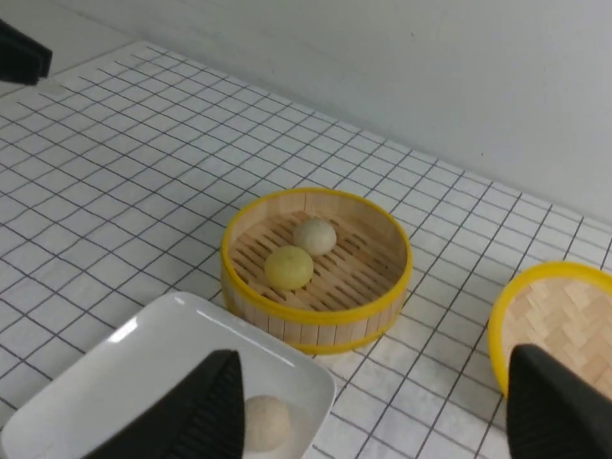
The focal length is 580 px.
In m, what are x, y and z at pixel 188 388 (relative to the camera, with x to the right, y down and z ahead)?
(-0.020, 0.027, 0.098)

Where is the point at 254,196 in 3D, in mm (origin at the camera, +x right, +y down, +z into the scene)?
(-75, -49, 850)

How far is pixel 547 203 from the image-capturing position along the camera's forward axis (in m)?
0.88

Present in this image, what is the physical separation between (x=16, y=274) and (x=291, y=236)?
1.058ft

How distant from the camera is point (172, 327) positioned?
2.117 feet

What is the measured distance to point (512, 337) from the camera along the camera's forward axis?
592mm

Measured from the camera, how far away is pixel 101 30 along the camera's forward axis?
126.5cm

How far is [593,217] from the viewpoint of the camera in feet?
2.75

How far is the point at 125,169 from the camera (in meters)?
0.88

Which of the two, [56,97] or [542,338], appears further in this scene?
[56,97]

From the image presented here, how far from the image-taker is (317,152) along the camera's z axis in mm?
950

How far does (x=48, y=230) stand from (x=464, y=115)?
0.61 meters

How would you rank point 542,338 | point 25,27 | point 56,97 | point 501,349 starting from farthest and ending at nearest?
1. point 25,27
2. point 56,97
3. point 542,338
4. point 501,349

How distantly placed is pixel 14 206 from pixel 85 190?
88 millimetres

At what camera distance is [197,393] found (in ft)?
0.32

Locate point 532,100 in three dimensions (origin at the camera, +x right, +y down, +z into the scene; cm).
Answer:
(31.7, -18.1, 79.4)

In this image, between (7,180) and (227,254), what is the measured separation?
38.9 centimetres

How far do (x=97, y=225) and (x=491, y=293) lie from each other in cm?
51.7

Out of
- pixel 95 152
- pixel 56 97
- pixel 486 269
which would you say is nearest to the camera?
pixel 486 269

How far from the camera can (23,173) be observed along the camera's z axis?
2.825ft

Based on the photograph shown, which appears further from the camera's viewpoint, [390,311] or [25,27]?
[25,27]

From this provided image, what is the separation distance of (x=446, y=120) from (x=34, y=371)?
65.7 cm

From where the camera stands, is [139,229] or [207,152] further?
[207,152]
